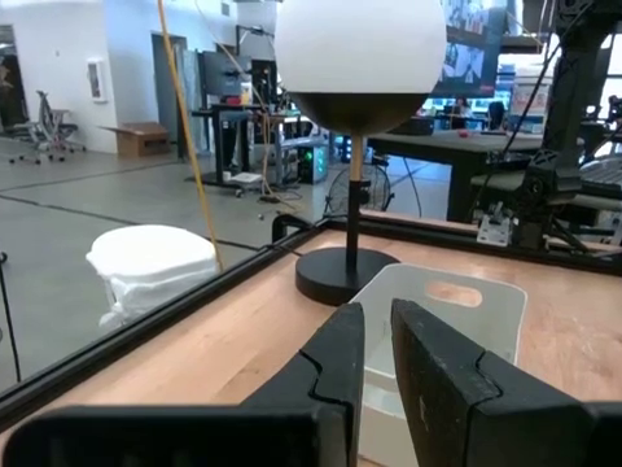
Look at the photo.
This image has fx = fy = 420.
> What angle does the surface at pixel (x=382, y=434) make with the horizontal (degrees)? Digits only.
89
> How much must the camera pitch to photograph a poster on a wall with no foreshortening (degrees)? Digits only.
20
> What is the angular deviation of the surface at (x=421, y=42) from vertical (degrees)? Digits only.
5
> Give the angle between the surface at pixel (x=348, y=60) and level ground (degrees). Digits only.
82
